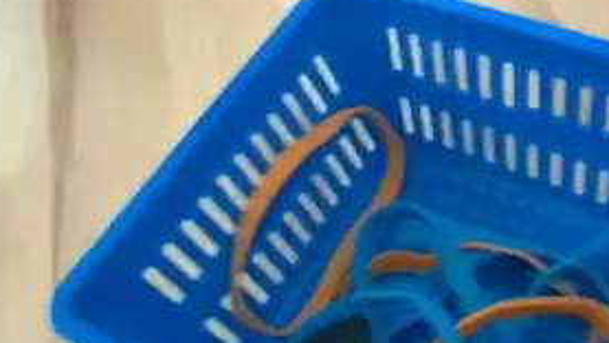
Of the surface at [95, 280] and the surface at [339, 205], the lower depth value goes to the surface at [95, 280].
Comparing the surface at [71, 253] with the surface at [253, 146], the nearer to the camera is the surface at [253, 146].
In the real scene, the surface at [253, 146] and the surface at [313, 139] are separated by 1.7 cm, point to point.
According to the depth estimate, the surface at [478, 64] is 18.2 cm from the camera.
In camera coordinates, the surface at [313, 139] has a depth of 19.6 cm.
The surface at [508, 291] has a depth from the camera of 18.3 cm.
